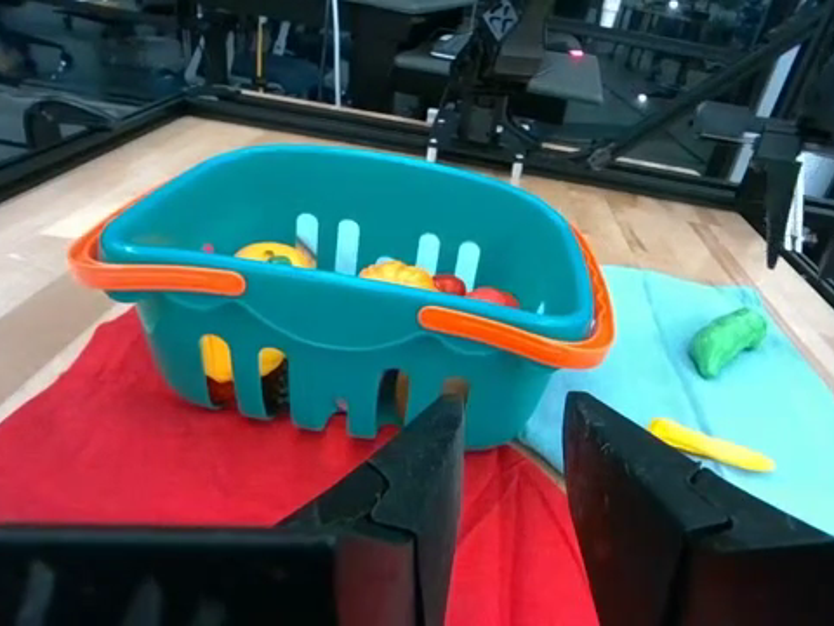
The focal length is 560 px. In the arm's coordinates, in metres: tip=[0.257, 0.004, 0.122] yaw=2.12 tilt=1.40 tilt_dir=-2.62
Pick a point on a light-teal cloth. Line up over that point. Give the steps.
Light-teal cloth: pixel (767, 407)
Where the gripper would land: below the image
Gap right in the image ≈ 0.214 m
Gap up in the image ≈ 0.204 m
Image right, in the arm's axes = (cos(yaw), sin(yaw)) = (cos(2.12), sin(2.12)) = (-0.522, 0.853)
Image up, in the arm's axes = (-sin(yaw), cos(yaw)) = (-0.853, -0.522)
Move = gap right × image right + gap up × image up = 0.214 × (-0.522, 0.853) + 0.204 × (-0.853, -0.522) = (-0.286, 0.076) m
New position = tip + move = (0.257, 0.004) + (-0.286, 0.076) = (-0.029, 0.080) m
Length of the move = √((-0.286)² + 0.076²) = 0.296 m
Lined up to begin with (within 0.02 m)? 0.296 ≥ 0.02, so no
